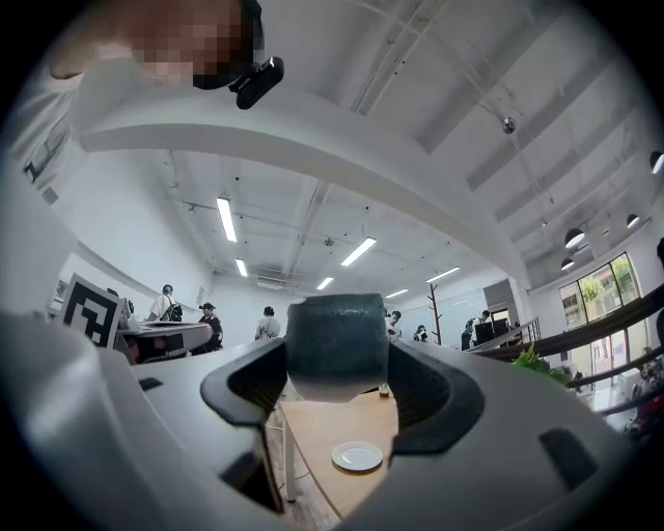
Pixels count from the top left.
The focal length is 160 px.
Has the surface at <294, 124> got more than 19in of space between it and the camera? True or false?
True.
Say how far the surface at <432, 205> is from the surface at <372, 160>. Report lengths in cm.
64.1
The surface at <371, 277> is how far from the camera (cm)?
644.0
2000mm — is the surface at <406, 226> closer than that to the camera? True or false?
False.
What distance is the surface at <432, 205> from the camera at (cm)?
120.4
